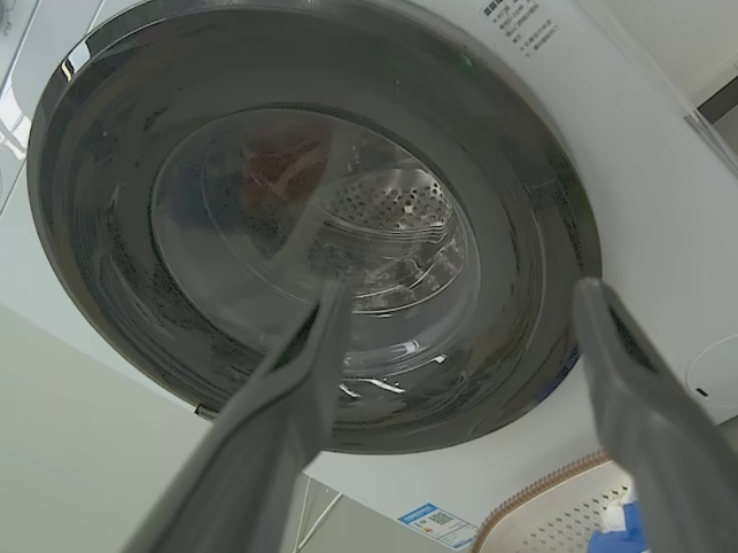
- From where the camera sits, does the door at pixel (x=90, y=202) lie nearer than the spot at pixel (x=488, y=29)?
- No.
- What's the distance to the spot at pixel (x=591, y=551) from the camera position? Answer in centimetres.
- About 57 centimetres.
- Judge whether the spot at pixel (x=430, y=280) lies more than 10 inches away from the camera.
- Yes.
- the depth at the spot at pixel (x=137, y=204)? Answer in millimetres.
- About 527 millimetres.
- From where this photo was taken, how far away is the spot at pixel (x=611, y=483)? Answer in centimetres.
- About 56 centimetres.
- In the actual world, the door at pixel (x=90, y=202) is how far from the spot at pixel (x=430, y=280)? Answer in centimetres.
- About 31 centimetres.
